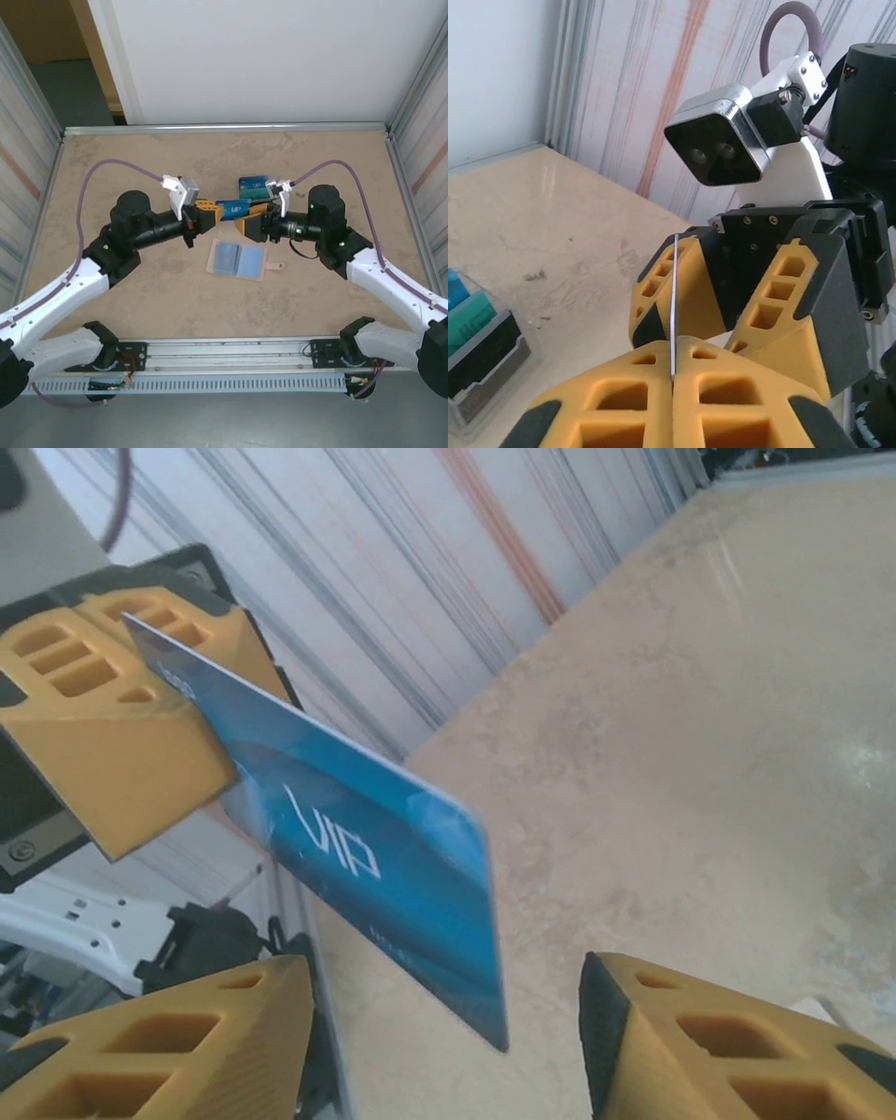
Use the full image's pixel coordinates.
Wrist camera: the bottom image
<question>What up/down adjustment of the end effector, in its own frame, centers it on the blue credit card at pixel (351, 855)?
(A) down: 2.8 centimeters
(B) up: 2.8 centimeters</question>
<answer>B</answer>
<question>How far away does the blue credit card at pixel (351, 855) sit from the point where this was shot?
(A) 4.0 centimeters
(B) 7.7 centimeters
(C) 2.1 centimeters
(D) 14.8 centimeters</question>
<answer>B</answer>
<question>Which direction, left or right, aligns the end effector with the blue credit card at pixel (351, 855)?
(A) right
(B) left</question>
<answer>B</answer>
